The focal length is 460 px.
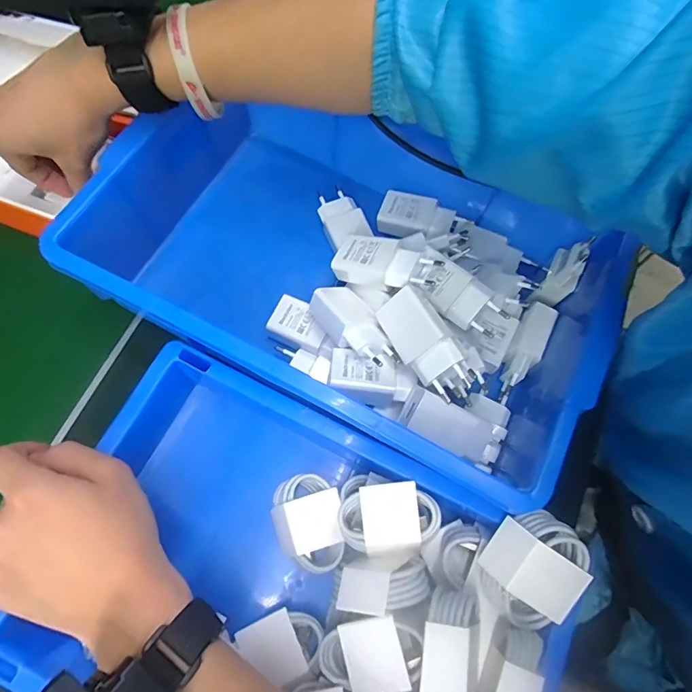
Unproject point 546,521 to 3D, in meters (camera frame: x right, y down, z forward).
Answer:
(0.120, 0.106, 0.275)

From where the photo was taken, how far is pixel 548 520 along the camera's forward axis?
276 millimetres

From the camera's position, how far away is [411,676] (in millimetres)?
257

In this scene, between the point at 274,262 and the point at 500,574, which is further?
the point at 274,262

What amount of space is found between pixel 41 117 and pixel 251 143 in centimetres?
18.5

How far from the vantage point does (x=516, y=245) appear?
1.344ft

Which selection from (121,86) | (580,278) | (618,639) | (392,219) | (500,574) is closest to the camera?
(500,574)

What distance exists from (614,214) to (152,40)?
0.291 meters

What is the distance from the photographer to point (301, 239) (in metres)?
0.423

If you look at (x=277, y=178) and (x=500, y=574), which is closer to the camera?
(x=500, y=574)

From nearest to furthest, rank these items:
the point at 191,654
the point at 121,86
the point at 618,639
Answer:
1. the point at 191,654
2. the point at 121,86
3. the point at 618,639

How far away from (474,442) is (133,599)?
8.96 inches

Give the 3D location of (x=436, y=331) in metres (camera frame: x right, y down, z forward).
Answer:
(0.061, -0.010, 0.310)

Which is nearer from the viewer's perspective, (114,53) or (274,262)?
(114,53)

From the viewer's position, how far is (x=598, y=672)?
0.469 m

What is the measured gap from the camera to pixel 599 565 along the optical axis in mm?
467

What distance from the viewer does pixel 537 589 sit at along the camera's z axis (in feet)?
0.868

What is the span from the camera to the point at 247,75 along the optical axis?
0.305 meters

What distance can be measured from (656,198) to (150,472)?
35.0 centimetres

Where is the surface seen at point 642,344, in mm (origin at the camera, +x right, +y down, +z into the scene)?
(177, -1, 272)

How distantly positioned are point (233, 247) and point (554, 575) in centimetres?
36.0

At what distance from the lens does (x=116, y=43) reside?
0.907 ft

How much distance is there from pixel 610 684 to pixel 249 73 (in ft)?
2.115
